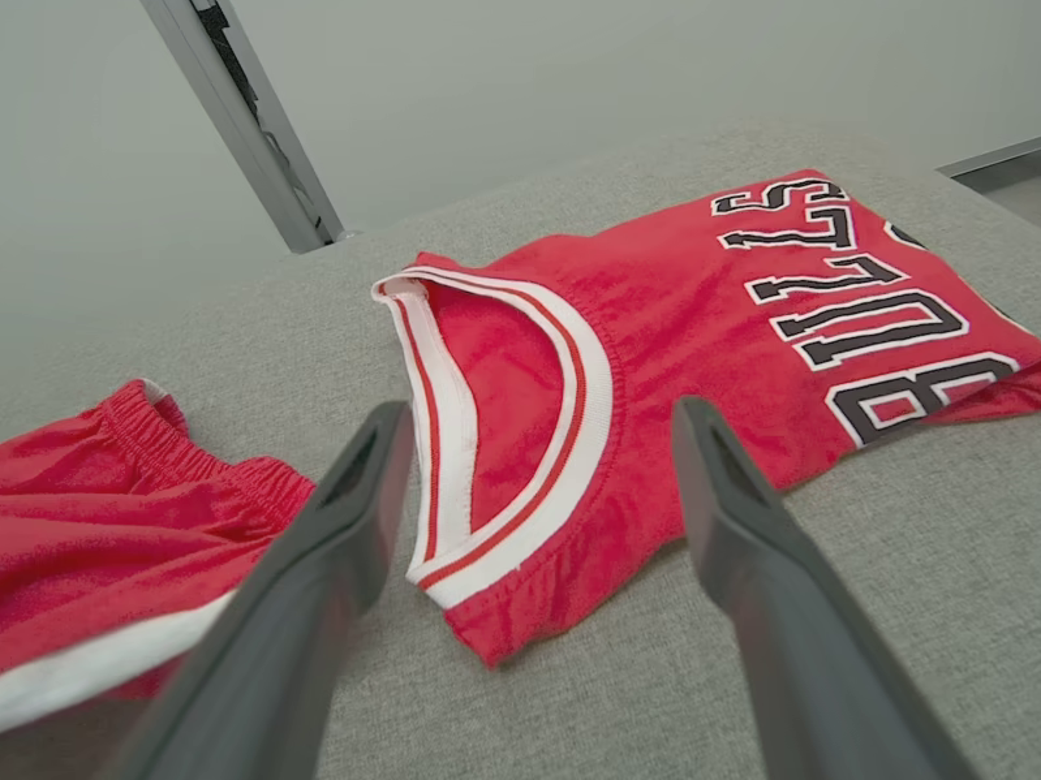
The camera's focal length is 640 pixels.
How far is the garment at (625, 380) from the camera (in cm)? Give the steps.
Actual size ~ 21.5 cm
Edges: (422, 476), (920, 243)
Size in pixels = sqrt((920 - 422)**2 + (476 - 243)**2) = 550 px
Depth = focal length * actual size / size in pixels = 640 * 21.5 / 550 = 25.0 cm
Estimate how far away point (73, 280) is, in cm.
68.8
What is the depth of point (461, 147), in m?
0.709
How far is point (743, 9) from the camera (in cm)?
67.9
